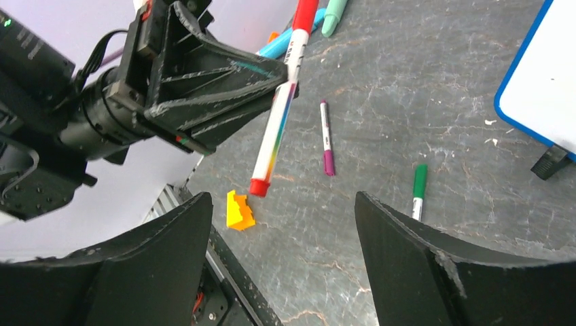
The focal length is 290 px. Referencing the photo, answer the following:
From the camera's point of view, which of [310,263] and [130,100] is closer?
[130,100]

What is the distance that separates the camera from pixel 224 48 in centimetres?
18.3

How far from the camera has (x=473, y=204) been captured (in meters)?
0.305

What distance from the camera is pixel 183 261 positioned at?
0.349 feet

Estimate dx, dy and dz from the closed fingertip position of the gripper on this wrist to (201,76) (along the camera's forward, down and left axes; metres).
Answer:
(0.030, -0.071, 0.051)

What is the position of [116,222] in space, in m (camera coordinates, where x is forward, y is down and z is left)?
(0.724, 0.145, 0.423)

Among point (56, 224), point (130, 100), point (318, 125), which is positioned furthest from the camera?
point (56, 224)

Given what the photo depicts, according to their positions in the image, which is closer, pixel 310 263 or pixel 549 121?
pixel 549 121

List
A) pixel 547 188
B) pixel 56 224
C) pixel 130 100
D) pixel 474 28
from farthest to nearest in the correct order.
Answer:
1. pixel 56 224
2. pixel 474 28
3. pixel 547 188
4. pixel 130 100

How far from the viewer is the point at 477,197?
0.306 m

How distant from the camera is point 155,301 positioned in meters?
0.085

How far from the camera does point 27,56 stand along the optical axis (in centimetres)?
18.8

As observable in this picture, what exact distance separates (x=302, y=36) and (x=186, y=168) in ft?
2.181

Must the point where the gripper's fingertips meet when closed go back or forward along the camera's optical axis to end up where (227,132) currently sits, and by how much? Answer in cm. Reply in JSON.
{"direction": "forward", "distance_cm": 4.7}

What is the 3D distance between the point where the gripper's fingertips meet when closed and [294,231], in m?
0.304

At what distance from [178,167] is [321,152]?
444 millimetres

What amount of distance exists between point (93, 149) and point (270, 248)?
297 mm

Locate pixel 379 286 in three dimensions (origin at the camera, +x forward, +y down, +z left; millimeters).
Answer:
(112, 47, -36)

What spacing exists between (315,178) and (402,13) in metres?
0.301

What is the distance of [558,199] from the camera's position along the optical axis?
0.868 feet

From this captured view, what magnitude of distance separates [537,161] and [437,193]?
0.313 ft

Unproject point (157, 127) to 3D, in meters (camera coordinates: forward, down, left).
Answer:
(0.187, -0.024, 0.083)

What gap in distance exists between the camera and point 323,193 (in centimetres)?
43.4

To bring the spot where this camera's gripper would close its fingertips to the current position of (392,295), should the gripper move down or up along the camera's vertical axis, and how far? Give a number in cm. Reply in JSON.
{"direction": "down", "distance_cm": 2.7}

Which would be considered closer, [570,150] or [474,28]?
[570,150]

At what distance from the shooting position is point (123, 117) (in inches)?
8.25

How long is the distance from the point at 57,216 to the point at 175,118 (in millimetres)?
658
